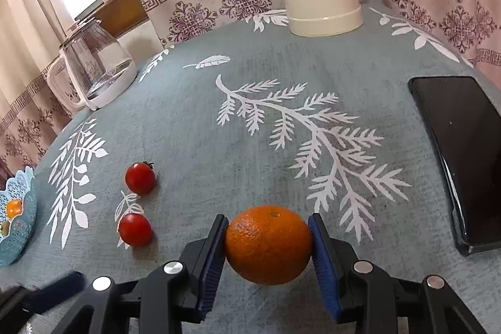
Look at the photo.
For the red tomato at (139, 176) and the orange at (269, 241) to be equally far from the camera by moving only the orange at (269, 241), should the orange at (269, 241) go toward the camera or away from the camera? Answer in JSON.
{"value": "away from the camera"}
Scanning the image column by column from left to right, which do you reach first, the orange at (269, 241) or the red tomato at (139, 176)? Answer in JSON.
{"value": "the red tomato"}
Is it untrue that the red tomato at (139, 176) is not left of the orange at (269, 241)? Answer in JSON.
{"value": "yes"}
If this picture were rotated 90 degrees counterclockwise, which of the orange at (269, 241) or the red tomato at (139, 176) would be further left? Answer in JSON.
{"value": "the red tomato"}
